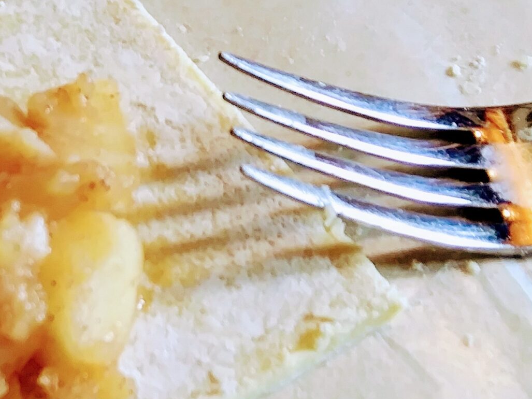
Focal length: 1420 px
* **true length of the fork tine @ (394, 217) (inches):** 1.9
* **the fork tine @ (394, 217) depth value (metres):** 0.229
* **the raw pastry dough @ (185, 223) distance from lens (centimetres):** 23.1
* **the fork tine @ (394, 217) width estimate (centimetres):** 0.4
